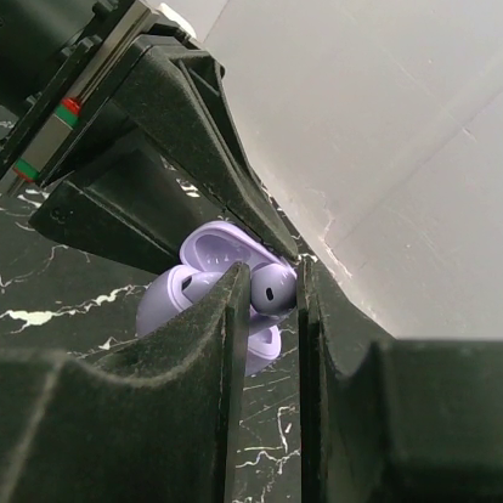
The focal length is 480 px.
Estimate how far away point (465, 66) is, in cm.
54.4
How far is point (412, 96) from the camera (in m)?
0.580
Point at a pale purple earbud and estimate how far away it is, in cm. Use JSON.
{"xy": [273, 281], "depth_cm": 14.5}
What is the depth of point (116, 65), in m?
0.146
